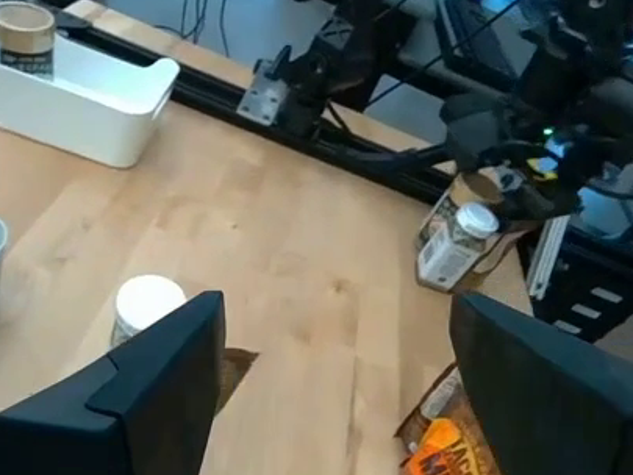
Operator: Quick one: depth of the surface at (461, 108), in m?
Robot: 0.581
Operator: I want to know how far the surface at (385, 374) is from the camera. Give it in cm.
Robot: 49.4
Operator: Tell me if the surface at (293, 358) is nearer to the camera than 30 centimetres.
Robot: No
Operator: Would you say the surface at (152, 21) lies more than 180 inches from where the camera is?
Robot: No
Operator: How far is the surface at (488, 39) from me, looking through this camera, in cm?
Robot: 109.9
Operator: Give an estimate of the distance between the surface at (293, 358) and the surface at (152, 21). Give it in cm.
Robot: 255.1
